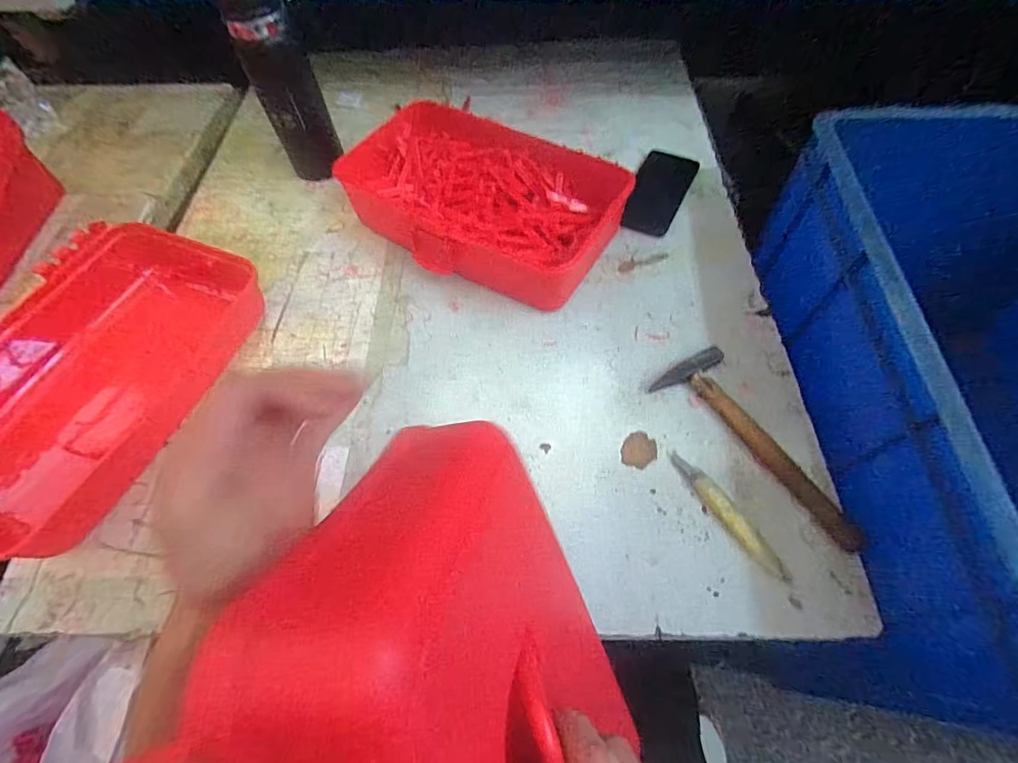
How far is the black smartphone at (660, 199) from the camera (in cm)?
65.1
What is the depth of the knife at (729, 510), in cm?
42.9
